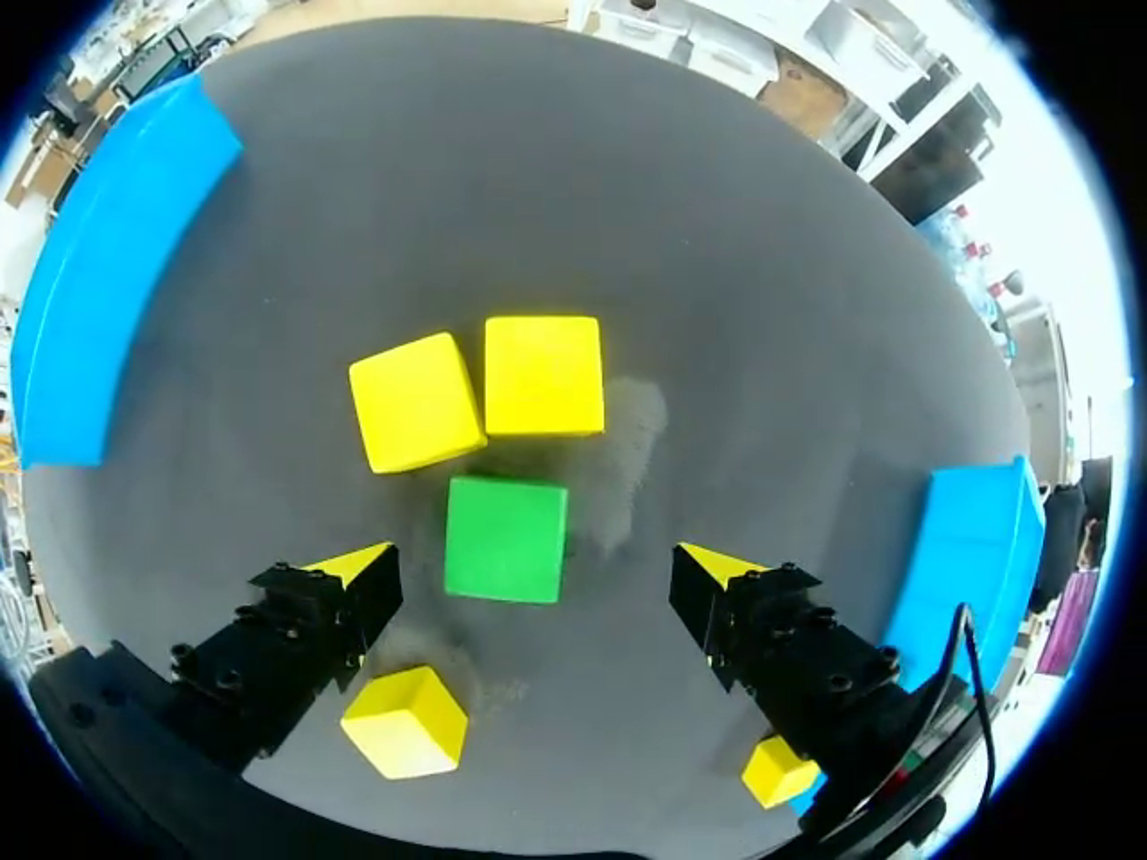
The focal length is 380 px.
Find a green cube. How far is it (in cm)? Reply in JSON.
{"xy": [506, 538], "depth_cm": 8.4}
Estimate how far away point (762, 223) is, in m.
0.129
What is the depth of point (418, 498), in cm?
11.2
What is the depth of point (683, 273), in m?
0.124
